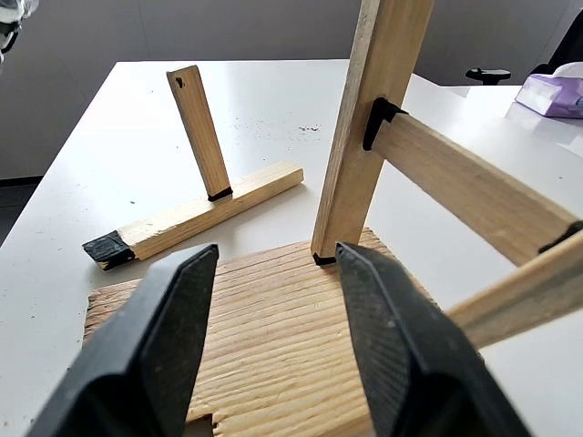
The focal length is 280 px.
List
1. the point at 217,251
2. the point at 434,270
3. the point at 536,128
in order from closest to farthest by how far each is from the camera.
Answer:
the point at 217,251, the point at 434,270, the point at 536,128

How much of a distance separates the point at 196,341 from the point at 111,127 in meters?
0.482

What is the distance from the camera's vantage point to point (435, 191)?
5.23 inches

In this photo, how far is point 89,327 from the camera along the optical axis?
0.179 m

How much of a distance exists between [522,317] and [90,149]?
480 mm

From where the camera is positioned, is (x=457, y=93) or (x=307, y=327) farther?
(x=457, y=93)

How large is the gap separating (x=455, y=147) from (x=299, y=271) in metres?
0.130

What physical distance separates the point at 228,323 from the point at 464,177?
15.6cm

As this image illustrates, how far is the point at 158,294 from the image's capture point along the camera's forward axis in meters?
0.066

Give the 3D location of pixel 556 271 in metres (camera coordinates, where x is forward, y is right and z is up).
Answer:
(0.087, 0.085, -0.012)

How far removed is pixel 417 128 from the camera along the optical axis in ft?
0.455

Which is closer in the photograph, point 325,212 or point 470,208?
point 470,208

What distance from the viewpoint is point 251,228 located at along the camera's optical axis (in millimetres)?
282

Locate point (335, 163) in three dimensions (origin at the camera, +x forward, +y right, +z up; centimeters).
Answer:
(18.3, 3.2, 4.7)

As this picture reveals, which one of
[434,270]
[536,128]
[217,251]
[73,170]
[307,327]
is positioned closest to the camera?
[217,251]

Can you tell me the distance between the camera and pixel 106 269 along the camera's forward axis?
234mm

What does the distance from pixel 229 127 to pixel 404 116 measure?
1.180 ft

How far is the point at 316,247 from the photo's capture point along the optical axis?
220 mm

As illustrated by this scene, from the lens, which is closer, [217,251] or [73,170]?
[217,251]

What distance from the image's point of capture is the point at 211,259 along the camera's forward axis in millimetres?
95

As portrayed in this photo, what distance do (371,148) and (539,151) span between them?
0.441 meters

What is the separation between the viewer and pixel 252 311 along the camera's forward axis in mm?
188

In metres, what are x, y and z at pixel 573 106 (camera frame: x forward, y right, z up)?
(0.539, 0.571, 0.254)
